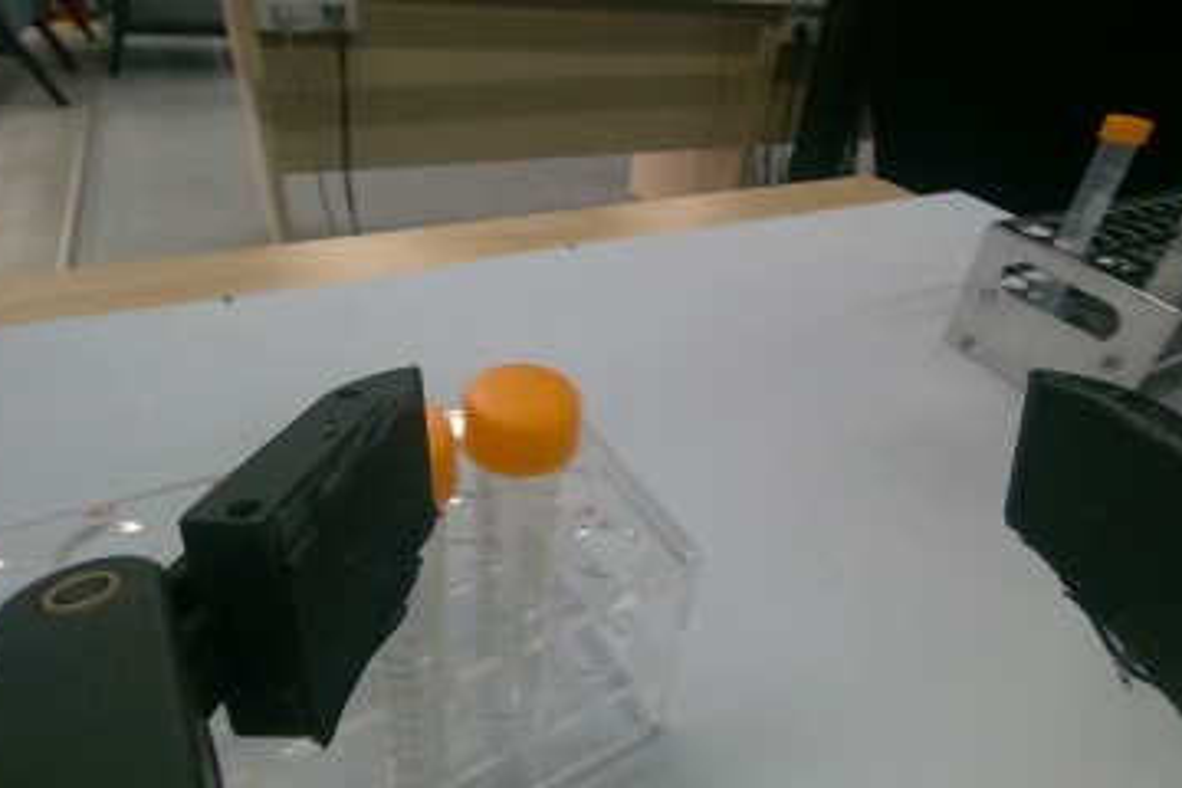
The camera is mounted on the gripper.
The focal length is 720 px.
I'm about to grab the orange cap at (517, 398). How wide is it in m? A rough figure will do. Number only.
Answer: 0.02
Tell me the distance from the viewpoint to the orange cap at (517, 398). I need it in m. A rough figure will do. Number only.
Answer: 0.13
